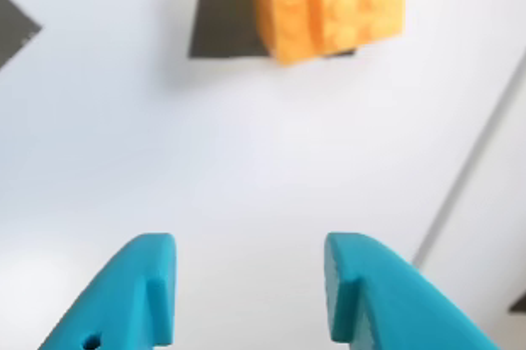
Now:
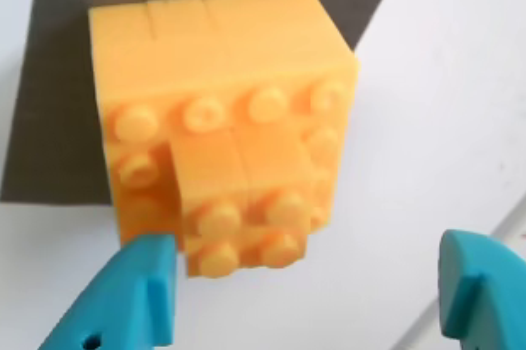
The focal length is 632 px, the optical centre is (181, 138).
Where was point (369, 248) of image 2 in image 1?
[427, 85]
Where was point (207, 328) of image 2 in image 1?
[316, 163]
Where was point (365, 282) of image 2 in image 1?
[427, 116]
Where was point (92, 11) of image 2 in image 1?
out of view
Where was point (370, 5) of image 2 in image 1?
out of view
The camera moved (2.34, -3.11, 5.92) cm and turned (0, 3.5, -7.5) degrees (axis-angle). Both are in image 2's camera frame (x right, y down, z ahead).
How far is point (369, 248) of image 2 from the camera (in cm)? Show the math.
Match in image 1: (427, 85)
Lens distortion: small
Without the rotation = (427, 85) rotated by (0, -3.5, 7.5) degrees = (388, 116)
Disparity in y = 116 - 248 = -132 px
Pixels from centre = 116 - 138 = -22 px
Depth = (focal length · move down - pixels from centre · move ahead) / disparity = (632 · (-3.11) - (-22) · 5.92) / (-132) = (-1965.52 - (-130.24)) / (-132) = -1835.28 / (-132) = 13.9 cm
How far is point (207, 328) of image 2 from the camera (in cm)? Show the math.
Match in image 1: (316, 163)
Lens distortion: small
Without the rotation = (316, 163) rotated by (0, -3.5, 7.5) degrees = (272, 177)
Disparity in y = 177 - 328 = -151 px
Pixels from centre = 177 - 138 = 39 px
Depth = (focal length · move down - pixels from centre · move ahead) / disparity = (632 · (-3.11) - 39 · 5.92) / (-151) = (-1965.52 - 230.88) / (-151) = -2196.4 / (-151) = 14.5 cm
